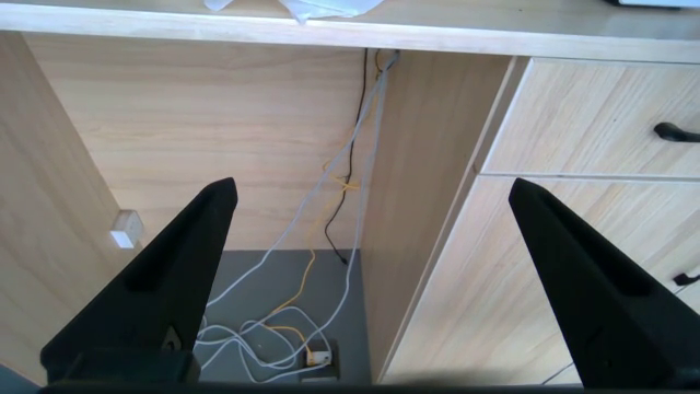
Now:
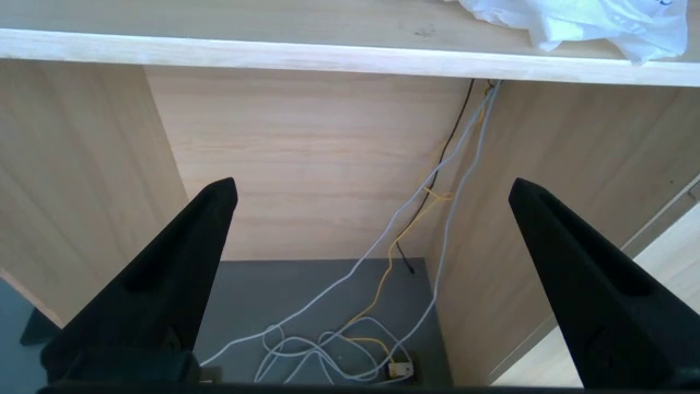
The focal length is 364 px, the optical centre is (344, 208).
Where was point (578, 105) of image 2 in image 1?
[422, 85]
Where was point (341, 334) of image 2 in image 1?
[264, 323]
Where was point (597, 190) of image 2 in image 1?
[432, 169]
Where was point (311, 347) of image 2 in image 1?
[230, 335]
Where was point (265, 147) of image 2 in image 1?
[172, 134]
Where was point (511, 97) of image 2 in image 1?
[393, 82]
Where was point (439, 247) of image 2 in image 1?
[364, 238]
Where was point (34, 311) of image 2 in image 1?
out of view
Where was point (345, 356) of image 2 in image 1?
[265, 344]
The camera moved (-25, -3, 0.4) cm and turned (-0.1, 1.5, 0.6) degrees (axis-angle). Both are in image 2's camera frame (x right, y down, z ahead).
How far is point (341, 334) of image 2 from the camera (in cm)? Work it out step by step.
Match in image 1: (264, 323)
Lens distortion: small
Corrected for the turn = (264, 323) rotated by (0.1, -1.5, -0.6) degrees = (255, 324)
Shift in x = 255 - 341 = -86 px
Pixels from centre = 255 - 344 = -89 px
Depth = (focal length · move right - pixels from centre · move ahead) / shift = (364 · (-25) - (-89) · 0.4) / (-86) = (-9100 - (-35.6)) / (-86) = -9064.4 / (-86) = 105.4 cm
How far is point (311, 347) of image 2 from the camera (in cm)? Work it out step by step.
Match in image 1: (230, 335)
Lens distortion: small
Corrected for the turn = (230, 335) rotated by (0.1, -1.5, -0.6) degrees = (221, 337)
Shift in x = 221 - 311 = -90 px
Pixels from centre = 221 - 344 = -123 px
Depth = (focal length · move right - pixels from centre · move ahead) / shift = (364 · (-25) - (-123) · 0.4) / (-90) = (-9100 - (-49.2)) / (-90) = -9050.8 / (-90) = 100.6 cm
